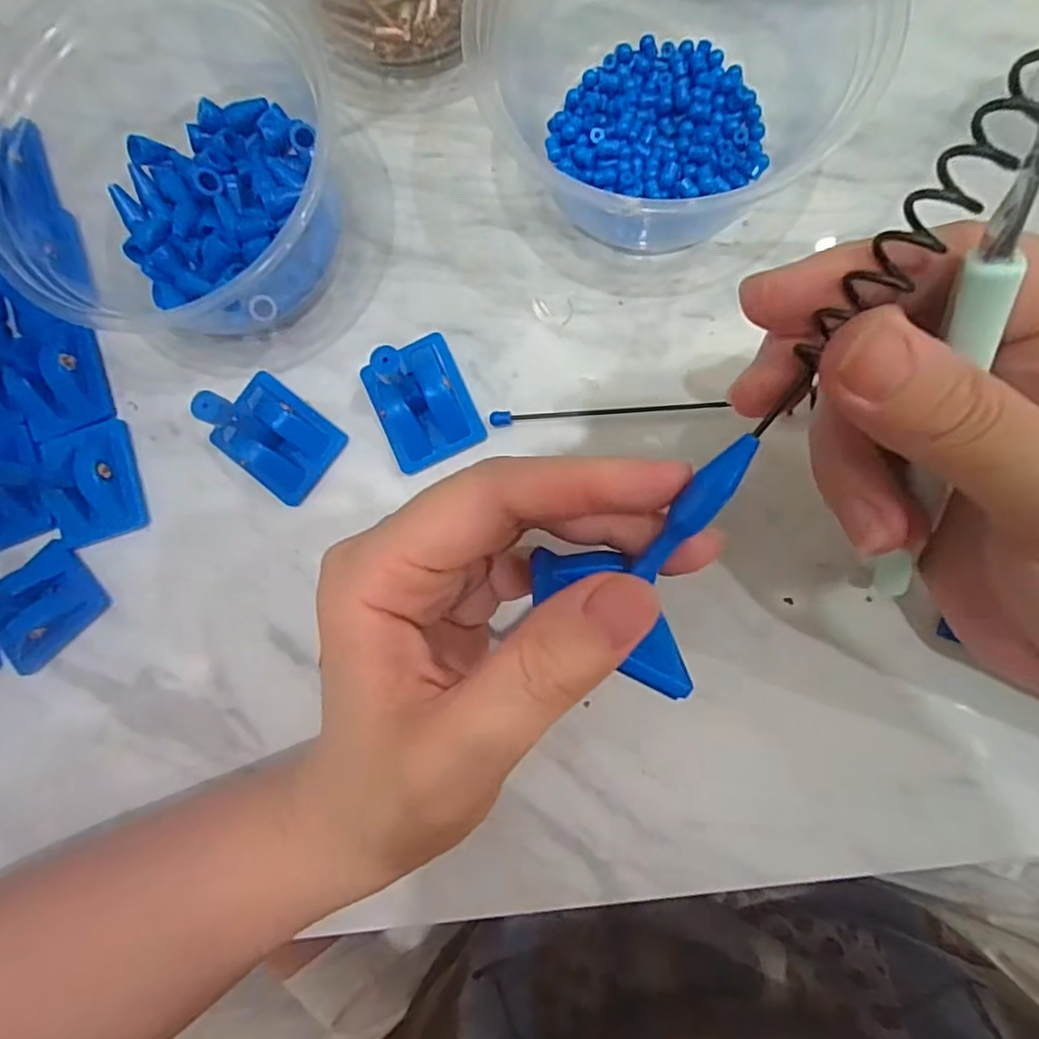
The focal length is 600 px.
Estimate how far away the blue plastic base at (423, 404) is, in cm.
20.5
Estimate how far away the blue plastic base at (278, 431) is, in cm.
21.0
